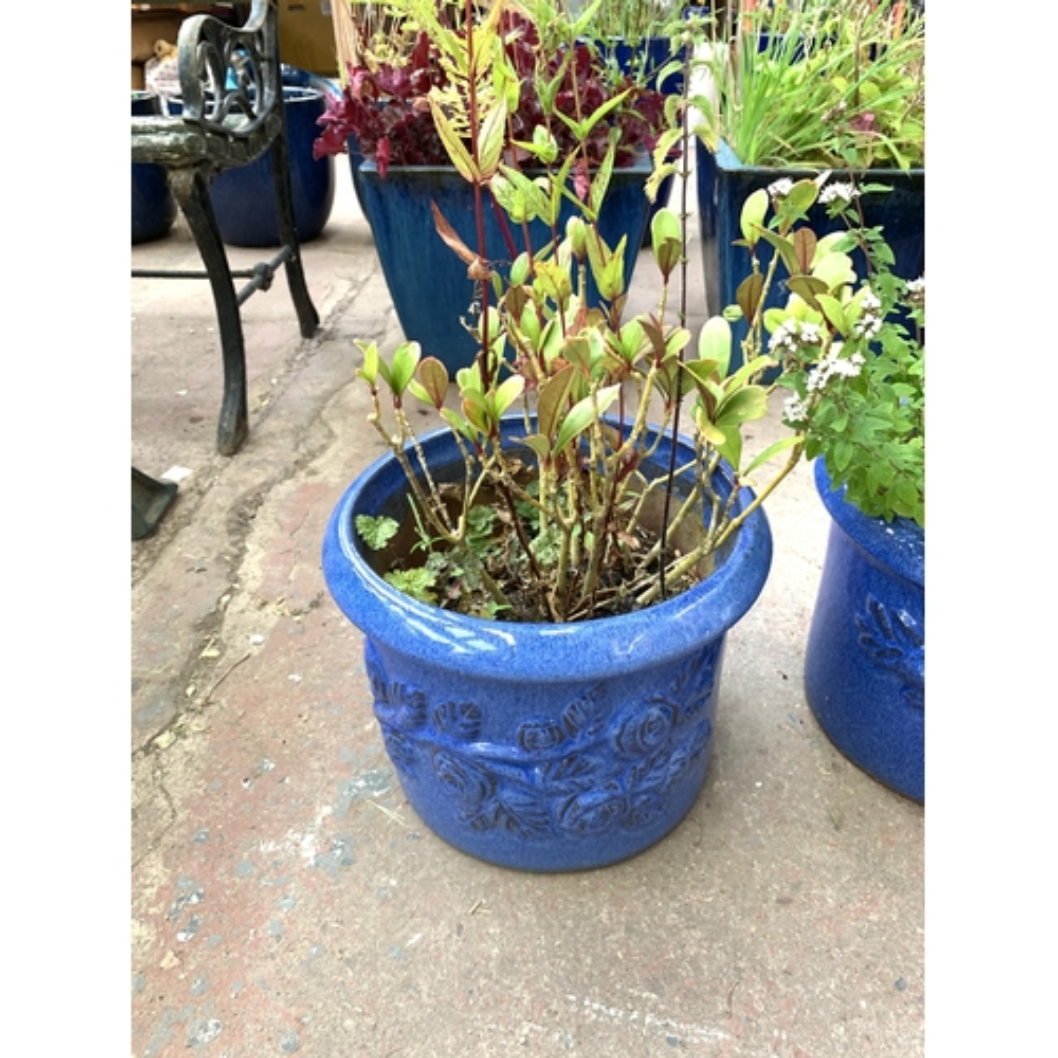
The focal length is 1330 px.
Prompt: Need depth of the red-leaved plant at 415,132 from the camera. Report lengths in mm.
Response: 1807 millimeters

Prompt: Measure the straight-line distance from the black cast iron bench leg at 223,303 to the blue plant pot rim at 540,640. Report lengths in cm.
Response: 98.6 centimeters

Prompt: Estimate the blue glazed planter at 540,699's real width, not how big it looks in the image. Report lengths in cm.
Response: 38.1 centimeters

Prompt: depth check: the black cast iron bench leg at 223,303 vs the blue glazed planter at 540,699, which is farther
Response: the black cast iron bench leg

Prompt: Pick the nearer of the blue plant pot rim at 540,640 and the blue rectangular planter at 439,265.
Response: the blue plant pot rim

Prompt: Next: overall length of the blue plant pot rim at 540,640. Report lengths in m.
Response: 0.326 meters

